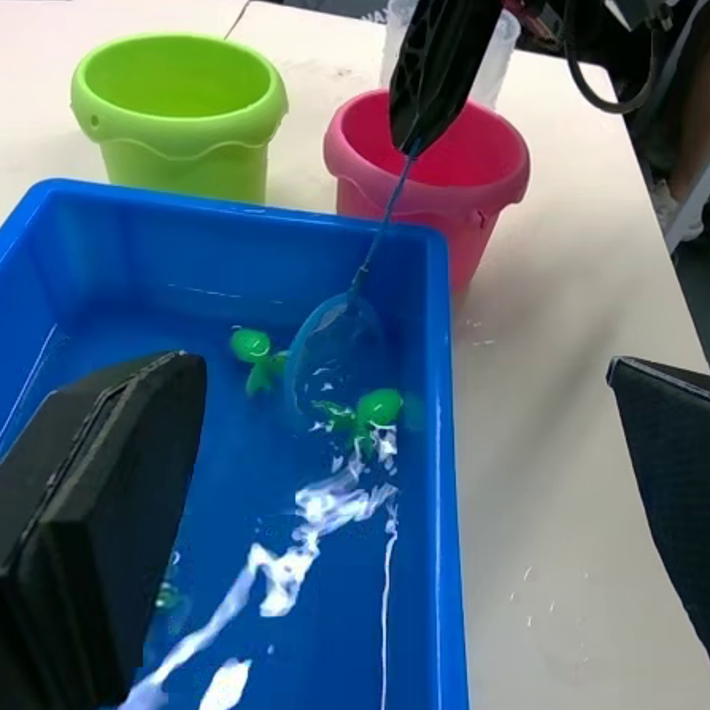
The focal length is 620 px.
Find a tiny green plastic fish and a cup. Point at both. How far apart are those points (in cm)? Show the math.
Tiny green plastic fish: pixel (250, 345), depth ≈ 29.2 cm
Cup: pixel (183, 131), depth ≈ 30.6 cm
Difference in the image plane ≈ 11.2 cm
Depth difference = 30.6 - 29.2 = 1.4 cm
Total distance = √(difference in the image plane² + depth difference²) = √(11.2² + 1.4²) = 11.3 cm
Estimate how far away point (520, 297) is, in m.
0.405
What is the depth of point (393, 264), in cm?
29.4
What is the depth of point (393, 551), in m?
0.246
